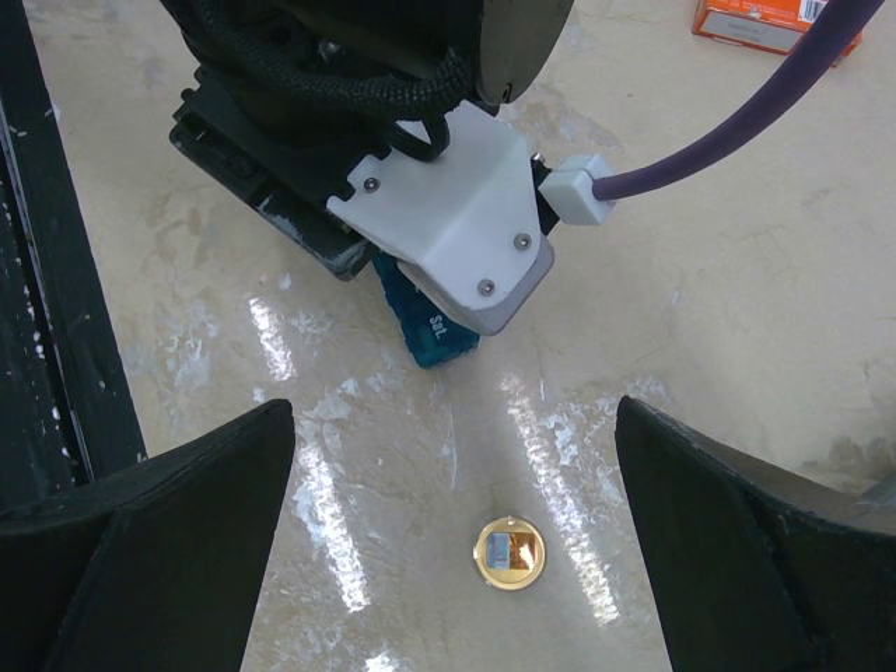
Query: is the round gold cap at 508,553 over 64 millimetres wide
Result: No
